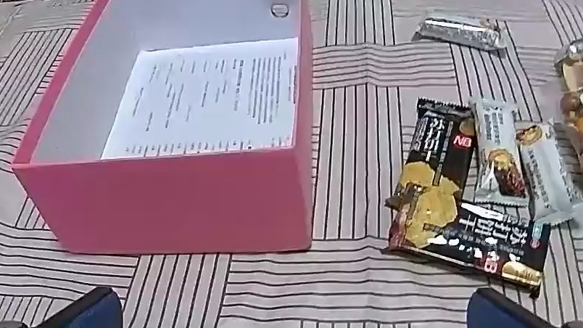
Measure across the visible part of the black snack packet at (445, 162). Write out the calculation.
Real span ≈ 5.3 cm
Edge pixels: (408, 151), (468, 170)
Span in pixels = √((468 - 408)² + (170 - 151)²) = 63 px
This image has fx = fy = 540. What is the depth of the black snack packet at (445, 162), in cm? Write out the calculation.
Distance from the camera = focal length × real span / span in pixels = 540 × 5.3 / 63 = 45.4 cm
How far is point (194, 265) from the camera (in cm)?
40.6
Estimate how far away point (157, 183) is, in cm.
34.8
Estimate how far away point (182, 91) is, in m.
0.552
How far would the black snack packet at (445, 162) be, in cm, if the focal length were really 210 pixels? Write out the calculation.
Distance from the camera = focal length × real span / span in pixels = 210 × 5.3 / 63 = 17.7 cm
